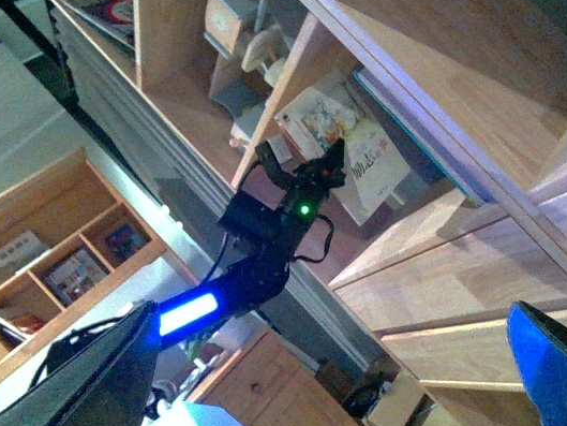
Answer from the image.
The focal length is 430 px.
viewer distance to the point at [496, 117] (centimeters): 50.9
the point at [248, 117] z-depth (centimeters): 96.9
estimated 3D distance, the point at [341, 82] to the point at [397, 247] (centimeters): 31.0
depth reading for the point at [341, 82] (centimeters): 74.2
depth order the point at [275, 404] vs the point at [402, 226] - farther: point at [275, 404]
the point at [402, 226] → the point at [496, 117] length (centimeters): 39.4
